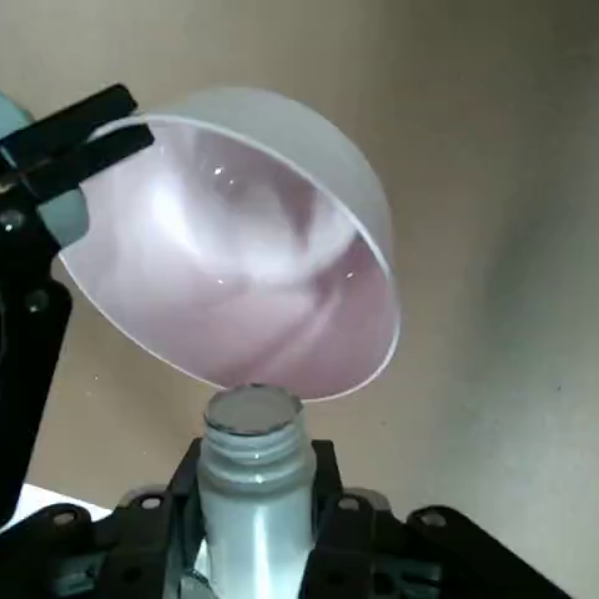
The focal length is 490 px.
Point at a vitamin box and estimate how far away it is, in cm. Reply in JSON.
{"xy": [253, 479], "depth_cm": 11.7}
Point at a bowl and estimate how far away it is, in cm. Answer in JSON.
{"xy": [245, 267], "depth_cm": 21.1}
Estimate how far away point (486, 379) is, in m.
0.372
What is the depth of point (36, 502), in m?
0.614
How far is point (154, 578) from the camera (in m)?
0.079
